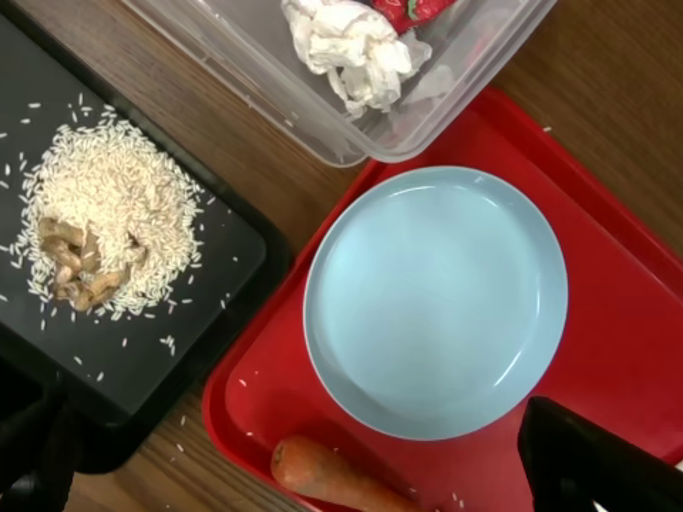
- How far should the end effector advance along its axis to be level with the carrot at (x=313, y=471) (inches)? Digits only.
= 5
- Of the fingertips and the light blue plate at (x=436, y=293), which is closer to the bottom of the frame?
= the fingertips
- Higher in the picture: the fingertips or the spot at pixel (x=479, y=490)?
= the fingertips
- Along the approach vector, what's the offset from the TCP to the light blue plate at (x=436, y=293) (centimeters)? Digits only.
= 21
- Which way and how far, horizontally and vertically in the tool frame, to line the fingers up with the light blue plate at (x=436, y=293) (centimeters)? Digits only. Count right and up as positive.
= 10, -9
